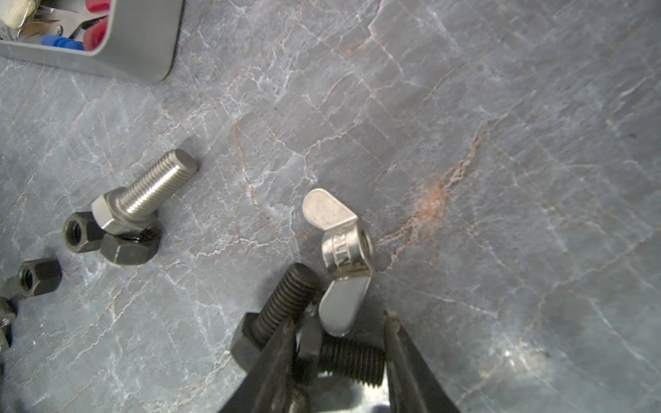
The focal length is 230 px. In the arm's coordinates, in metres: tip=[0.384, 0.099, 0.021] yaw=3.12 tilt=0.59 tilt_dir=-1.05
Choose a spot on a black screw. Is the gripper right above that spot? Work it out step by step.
Black screw: at (352, 360)
Where the gripper would land: (336, 331)
Gap right in the picture ≈ 0.008 m
Gap up in the picture ≈ -0.008 m
Picture right, in the arm's axes = (cos(yaw), sin(yaw)) = (cos(3.12), sin(3.12)) = (-1.000, 0.022)
Picture up, in the arm's axes = (-sin(yaw), cos(yaw)) = (-0.022, -1.000)
Move = gap right × picture right + gap up × picture up = 0.008 × (-1.000, 0.022) + (-0.008) × (-0.022, -1.000) = (-0.008, 0.008) m
Goal = tip + move = (0.384, 0.099) + (-0.008, 0.008) = (0.376, 0.107) m
Distance to move = √((-0.008)² + 0.008²) = 0.011 m
Lined up (within 0.02 m)? 0.011 < 0.02, so yes
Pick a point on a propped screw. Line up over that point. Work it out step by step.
Propped screw: at (143, 200)
Where the gripper would land: (336, 331)
Gap right in the picture ≈ -0.099 m
Gap up in the picture ≈ 0.051 m
Picture right, in the arm's axes = (cos(yaw), sin(yaw)) = (cos(3.12), sin(3.12)) = (-1.000, 0.022)
Picture up, in the arm's axes = (-sin(yaw), cos(yaw)) = (-0.022, -1.000)
Move = gap right × picture right + gap up × picture up = -0.099 × (-1.000, 0.022) + 0.051 × (-0.022, -1.000) = (0.098, -0.053) m
Goal = tip + move = (0.384, 0.099) + (0.098, -0.053) = (0.482, 0.046) m
Distance to move = √(0.098² + (-0.053)²) = 0.111 m
Already lined up (within 0.02 m)? 0.111 ≥ 0.02, so no
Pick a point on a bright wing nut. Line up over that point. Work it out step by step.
Bright wing nut: at (343, 257)
Where the gripper would land: (336, 331)
Gap right in the picture ≈ 0.006 m
Gap up in the picture ≈ 0.030 m
Picture right, in the arm's axes = (cos(yaw), sin(yaw)) = (cos(3.12), sin(3.12)) = (-1.000, 0.022)
Picture up, in the arm's axes = (-sin(yaw), cos(yaw)) = (-0.022, -1.000)
Move = gap right × picture right + gap up × picture up = 0.006 × (-1.000, 0.022) + 0.030 × (-0.022, -1.000) = (-0.007, -0.030) m
Goal = tip + move = (0.384, 0.099) + (-0.007, -0.030) = (0.377, 0.069) m
Distance to move = √((-0.007)² + (-0.030)²) = 0.031 m
Already lined up (within 0.02 m)? 0.031 ≥ 0.02, so no
